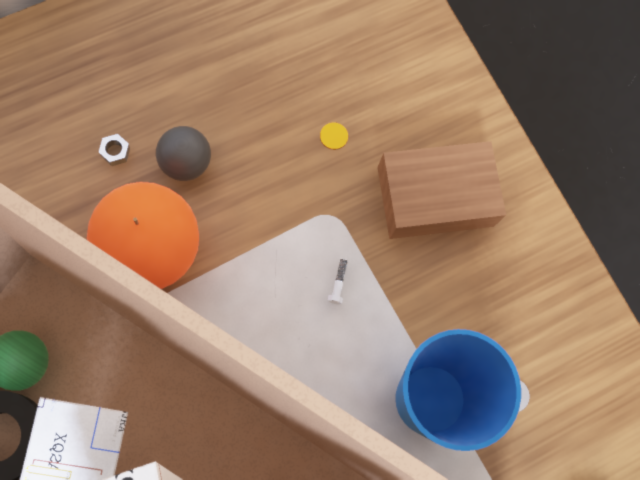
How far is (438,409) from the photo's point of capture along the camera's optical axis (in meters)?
0.59

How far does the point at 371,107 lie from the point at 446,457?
26.8cm

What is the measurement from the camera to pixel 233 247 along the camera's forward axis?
2.015 feet

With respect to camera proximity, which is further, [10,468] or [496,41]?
[496,41]

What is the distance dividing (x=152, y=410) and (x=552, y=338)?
0.29 meters

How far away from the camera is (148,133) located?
63.1 cm

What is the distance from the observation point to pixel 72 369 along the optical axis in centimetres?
57.9

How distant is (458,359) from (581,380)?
108 mm

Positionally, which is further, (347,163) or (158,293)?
(347,163)

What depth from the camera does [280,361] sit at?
1.953 feet

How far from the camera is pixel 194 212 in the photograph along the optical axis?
0.62 metres

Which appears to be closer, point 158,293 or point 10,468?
point 158,293

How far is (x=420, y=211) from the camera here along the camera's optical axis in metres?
0.60

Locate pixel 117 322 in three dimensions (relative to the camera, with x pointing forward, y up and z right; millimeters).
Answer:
(590, -58, -143)

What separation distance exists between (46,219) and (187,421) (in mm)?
237

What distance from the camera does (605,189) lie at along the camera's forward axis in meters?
1.39

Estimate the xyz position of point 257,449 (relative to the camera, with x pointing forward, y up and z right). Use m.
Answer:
(0.576, -0.144, -0.043)
